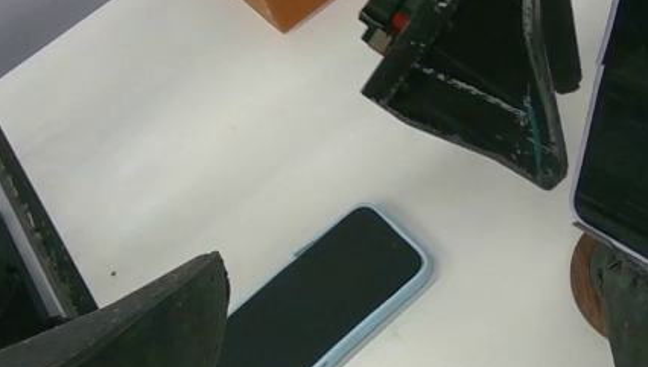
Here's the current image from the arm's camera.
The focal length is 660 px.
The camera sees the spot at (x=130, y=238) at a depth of 51.6 centimetres.
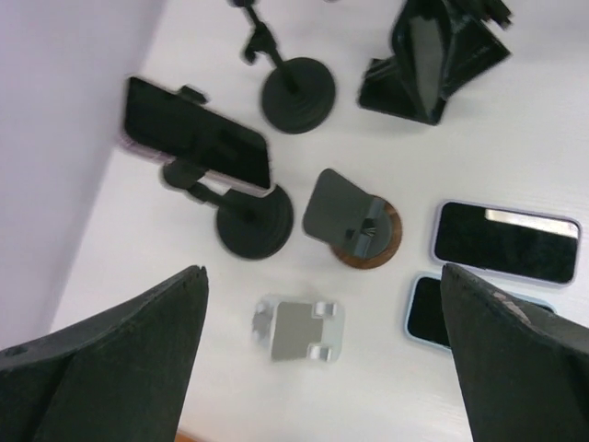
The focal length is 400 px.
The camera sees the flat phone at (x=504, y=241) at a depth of 41.9 centimetres.
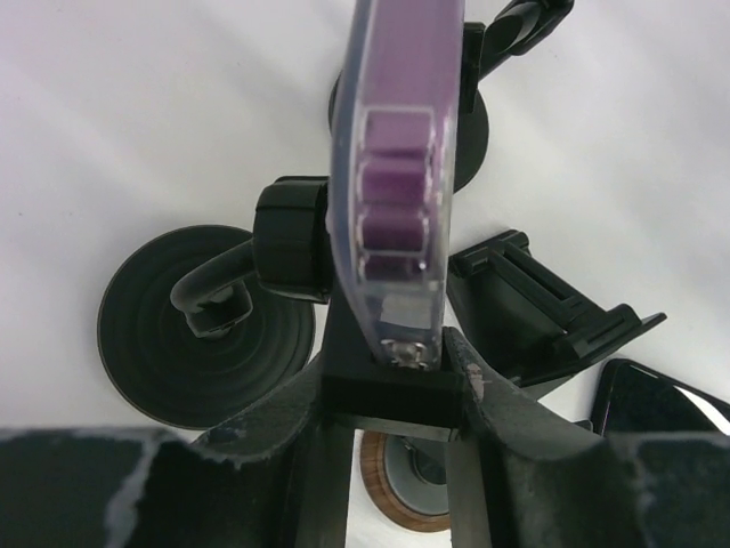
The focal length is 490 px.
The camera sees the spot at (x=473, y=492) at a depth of 7.1 centimetres.
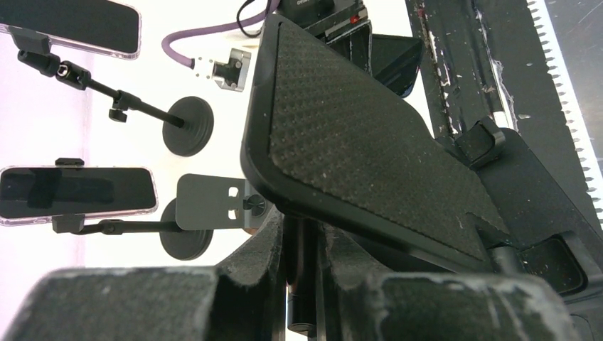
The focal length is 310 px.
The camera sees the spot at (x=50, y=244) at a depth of 59.3 centimetres.
